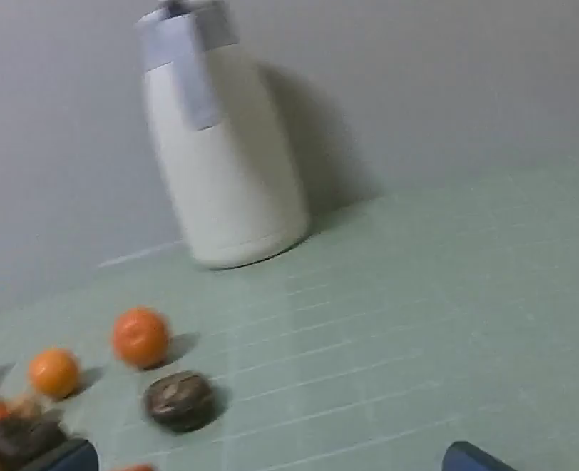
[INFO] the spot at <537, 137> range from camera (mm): 607
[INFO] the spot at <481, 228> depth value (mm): 449
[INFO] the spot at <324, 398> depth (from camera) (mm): 262
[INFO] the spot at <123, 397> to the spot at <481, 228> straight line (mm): 326
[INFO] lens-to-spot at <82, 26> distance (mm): 581
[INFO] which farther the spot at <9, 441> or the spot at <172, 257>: spot at <172, 257>
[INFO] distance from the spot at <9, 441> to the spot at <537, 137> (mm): 634
